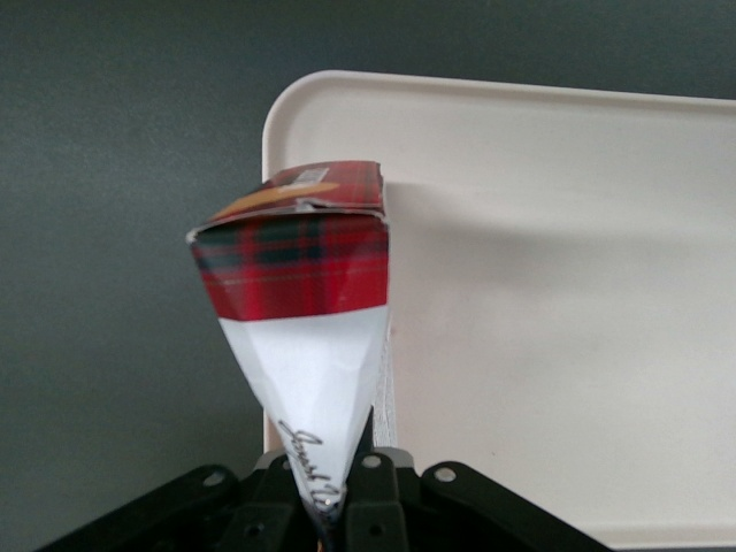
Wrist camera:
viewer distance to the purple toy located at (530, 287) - not in this picture
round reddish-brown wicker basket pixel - not in frame
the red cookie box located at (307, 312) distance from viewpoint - 90 millimetres
